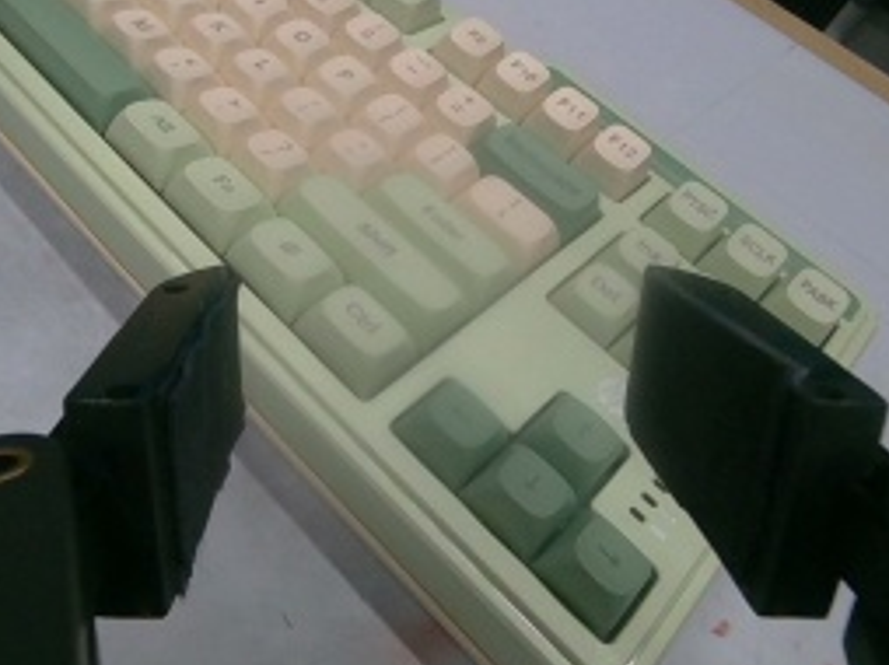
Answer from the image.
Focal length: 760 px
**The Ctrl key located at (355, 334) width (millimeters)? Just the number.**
22

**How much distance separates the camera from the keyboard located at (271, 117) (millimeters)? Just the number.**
201

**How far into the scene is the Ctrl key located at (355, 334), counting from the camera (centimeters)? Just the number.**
16.0

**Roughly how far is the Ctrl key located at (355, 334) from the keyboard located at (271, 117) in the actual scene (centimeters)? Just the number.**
7.2

